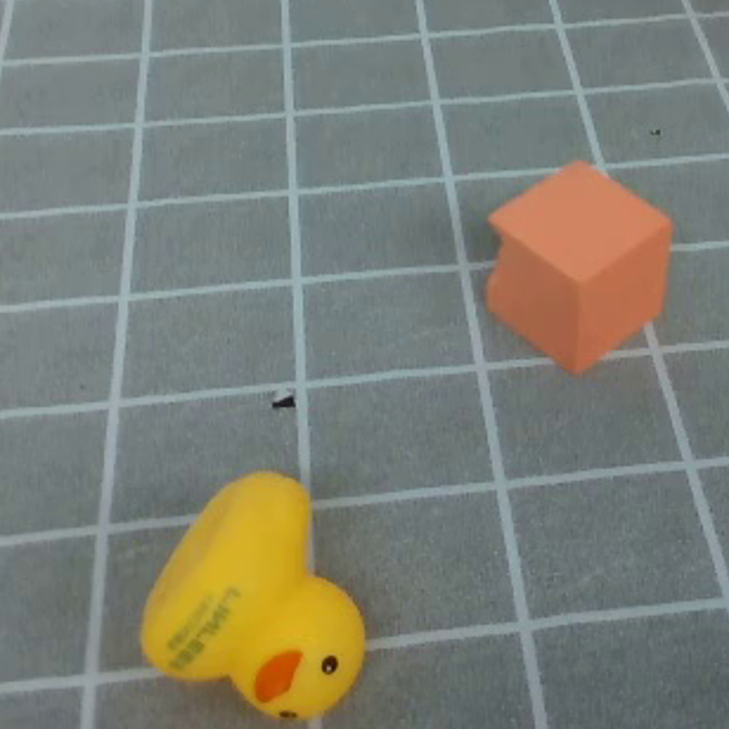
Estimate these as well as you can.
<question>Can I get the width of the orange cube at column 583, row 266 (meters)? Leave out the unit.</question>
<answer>0.054</answer>
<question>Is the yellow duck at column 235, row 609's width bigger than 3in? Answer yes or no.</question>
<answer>no</answer>
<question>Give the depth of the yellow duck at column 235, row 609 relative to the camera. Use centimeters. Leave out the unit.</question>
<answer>29.6</answer>
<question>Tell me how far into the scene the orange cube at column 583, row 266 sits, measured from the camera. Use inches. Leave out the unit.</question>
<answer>14.7</answer>
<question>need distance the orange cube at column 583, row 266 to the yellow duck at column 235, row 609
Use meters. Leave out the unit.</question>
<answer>0.128</answer>
